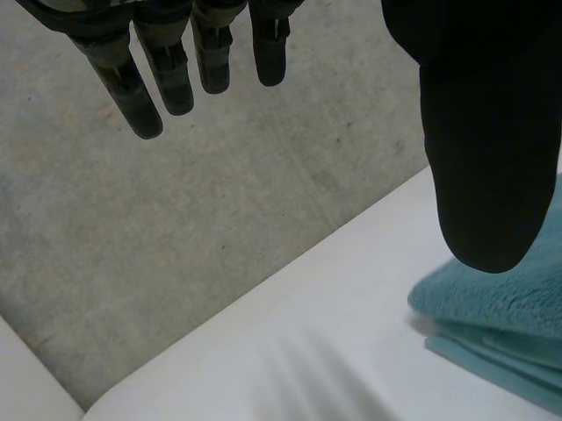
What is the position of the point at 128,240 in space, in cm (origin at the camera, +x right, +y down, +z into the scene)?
(-27.1, 4.8, 60.7)

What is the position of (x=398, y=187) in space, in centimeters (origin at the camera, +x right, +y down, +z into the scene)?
(24.8, -5.6, 73.3)

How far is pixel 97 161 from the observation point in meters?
0.586

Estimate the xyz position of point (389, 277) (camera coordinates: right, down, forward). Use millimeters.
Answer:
(140, 83, 446)

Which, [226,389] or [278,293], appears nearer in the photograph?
[226,389]

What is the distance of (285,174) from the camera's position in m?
0.673

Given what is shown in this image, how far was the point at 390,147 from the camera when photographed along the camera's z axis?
0.727m

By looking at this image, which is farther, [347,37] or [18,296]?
[347,37]

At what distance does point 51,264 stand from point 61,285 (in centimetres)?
4.0

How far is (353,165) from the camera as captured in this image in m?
0.708

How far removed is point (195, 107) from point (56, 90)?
0.224m

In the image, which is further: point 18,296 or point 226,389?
point 18,296

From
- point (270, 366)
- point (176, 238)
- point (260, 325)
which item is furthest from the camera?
point (176, 238)

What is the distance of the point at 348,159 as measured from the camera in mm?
704

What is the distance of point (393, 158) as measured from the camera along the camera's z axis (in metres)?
0.730

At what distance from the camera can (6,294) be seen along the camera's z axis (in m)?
0.563

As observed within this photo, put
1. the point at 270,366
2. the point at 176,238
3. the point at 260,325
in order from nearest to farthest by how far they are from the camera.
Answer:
the point at 270,366
the point at 260,325
the point at 176,238

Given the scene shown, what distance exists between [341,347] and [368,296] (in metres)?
0.085

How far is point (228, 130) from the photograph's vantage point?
25.20 inches

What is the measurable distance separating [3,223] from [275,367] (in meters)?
0.496

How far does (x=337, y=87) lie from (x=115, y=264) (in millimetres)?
537

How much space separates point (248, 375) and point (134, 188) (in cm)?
37.3

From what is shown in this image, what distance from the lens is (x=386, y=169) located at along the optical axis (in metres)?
0.728
